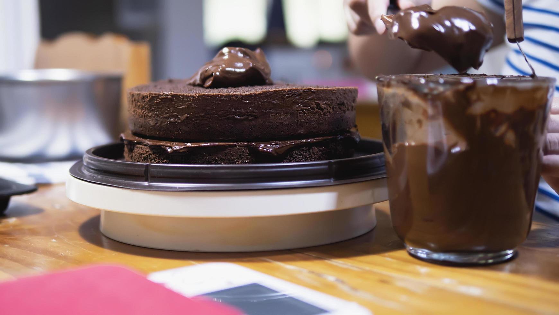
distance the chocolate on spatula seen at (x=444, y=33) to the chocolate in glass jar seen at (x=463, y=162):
4.0 in.
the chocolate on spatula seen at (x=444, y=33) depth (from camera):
22.2 in.
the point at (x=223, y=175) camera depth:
22.5 in.
